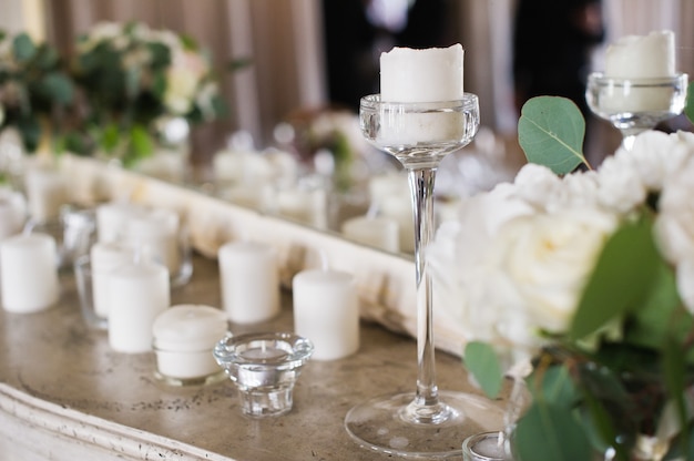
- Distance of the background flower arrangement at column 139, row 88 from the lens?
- 1988 mm or so.
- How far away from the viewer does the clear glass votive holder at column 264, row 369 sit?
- Estimated at 1124 mm.
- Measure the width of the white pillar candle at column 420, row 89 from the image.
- I'd say 58 mm.
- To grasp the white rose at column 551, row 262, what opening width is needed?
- Somewhere near 76 mm.
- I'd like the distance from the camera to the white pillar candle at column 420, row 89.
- 1033 mm or so.
